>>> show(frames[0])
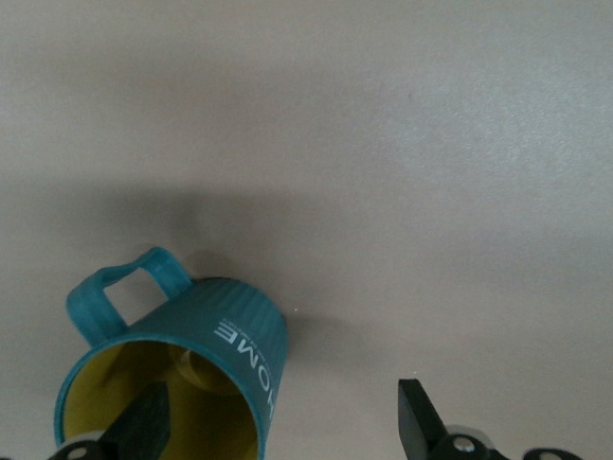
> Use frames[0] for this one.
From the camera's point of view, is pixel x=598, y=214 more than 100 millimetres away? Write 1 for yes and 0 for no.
1
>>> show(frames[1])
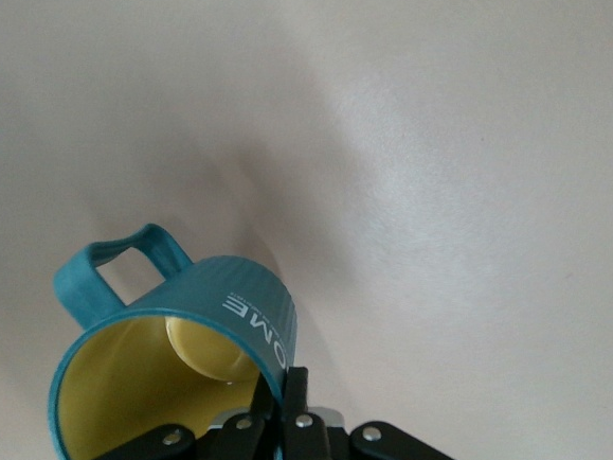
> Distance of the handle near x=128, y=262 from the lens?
259 millimetres
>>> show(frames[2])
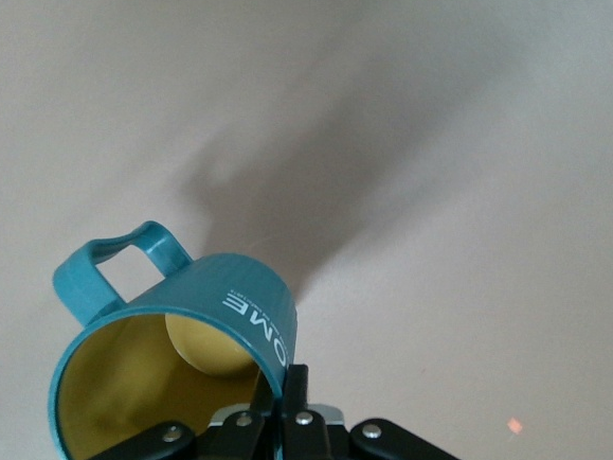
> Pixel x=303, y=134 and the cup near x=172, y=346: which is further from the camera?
Pixel x=303, y=134
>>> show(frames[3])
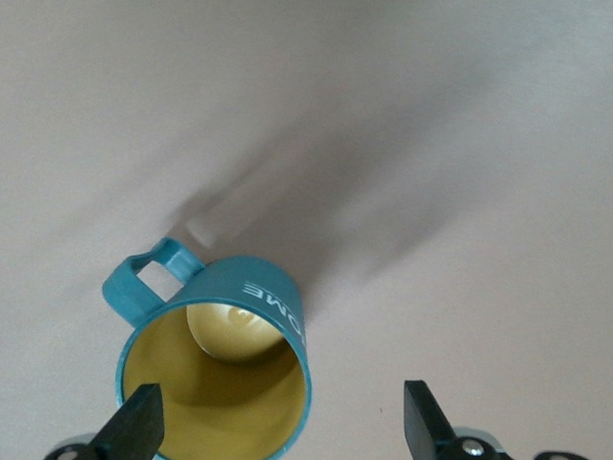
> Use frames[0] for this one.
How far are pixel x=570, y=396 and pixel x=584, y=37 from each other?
200 millimetres
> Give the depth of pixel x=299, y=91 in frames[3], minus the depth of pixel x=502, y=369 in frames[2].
-41 millimetres
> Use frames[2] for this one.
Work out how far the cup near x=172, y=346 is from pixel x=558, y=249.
249 millimetres
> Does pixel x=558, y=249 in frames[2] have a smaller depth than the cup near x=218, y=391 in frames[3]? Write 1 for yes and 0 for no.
0
